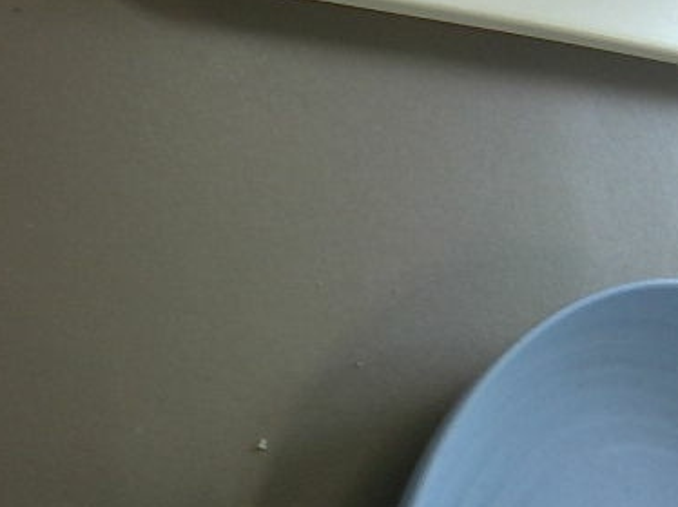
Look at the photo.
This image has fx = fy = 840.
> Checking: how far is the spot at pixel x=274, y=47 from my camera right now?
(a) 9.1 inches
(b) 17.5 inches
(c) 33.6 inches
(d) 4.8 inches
(a) 9.1 inches
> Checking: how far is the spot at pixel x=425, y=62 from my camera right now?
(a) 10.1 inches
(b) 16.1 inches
(a) 10.1 inches
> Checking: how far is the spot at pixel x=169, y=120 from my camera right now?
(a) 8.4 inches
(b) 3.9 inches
(a) 8.4 inches
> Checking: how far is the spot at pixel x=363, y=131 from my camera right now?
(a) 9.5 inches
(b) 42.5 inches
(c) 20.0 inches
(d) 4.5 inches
(a) 9.5 inches
